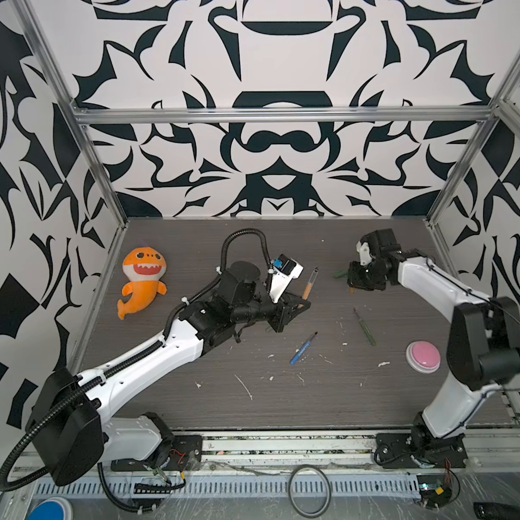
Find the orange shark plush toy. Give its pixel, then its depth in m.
(144, 268), 0.989 m
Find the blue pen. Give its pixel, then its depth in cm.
(299, 354), 90.0 cm
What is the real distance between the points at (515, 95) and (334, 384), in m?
0.929
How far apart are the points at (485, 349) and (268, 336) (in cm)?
56.3
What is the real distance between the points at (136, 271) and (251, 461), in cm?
59.8
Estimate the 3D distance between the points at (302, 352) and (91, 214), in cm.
81.6
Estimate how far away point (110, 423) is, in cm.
52.2
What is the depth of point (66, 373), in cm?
43.3
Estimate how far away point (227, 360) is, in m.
0.900
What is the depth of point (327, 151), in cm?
109.3
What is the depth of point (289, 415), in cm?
80.8
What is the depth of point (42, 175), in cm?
85.2
